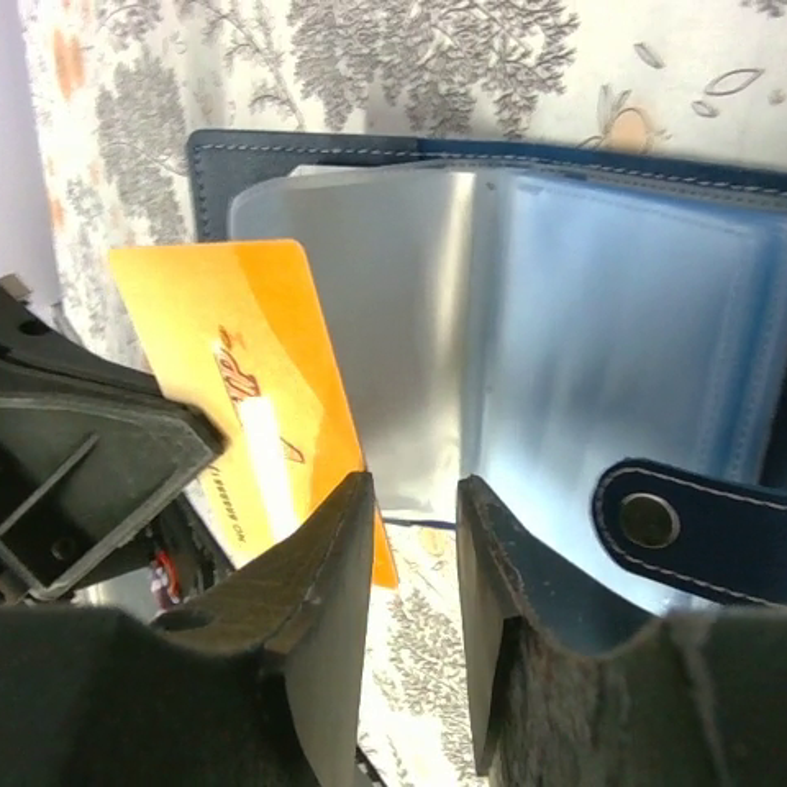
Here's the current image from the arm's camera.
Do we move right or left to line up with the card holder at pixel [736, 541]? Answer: Hmm, right.
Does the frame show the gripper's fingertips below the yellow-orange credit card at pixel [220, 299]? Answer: Yes.
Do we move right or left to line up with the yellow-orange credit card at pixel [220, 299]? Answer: Hmm, left.
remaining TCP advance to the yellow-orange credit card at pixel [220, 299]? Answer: 2.4 cm or so.
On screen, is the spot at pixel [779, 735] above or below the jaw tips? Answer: The spot at pixel [779, 735] appears below the jaw tips in the photo.
